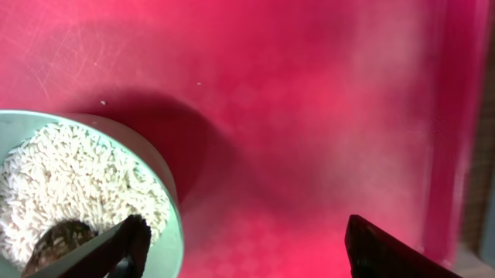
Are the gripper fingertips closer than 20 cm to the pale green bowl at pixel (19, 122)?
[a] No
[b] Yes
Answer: b
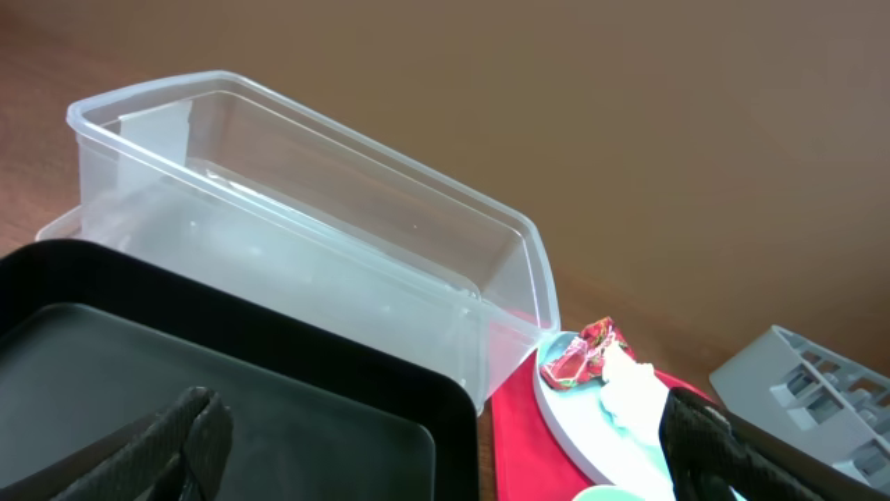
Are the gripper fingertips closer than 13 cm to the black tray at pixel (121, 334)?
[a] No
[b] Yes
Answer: a
